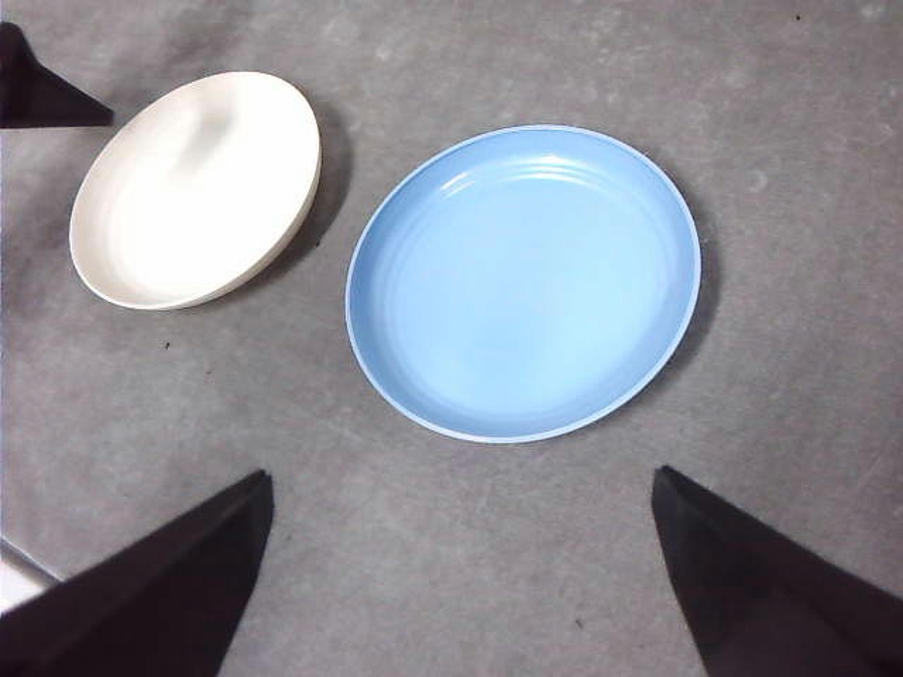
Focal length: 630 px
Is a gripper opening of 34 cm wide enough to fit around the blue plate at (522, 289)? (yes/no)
Yes.
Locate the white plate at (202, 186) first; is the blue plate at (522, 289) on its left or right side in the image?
right
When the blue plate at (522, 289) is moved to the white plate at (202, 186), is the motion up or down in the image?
up
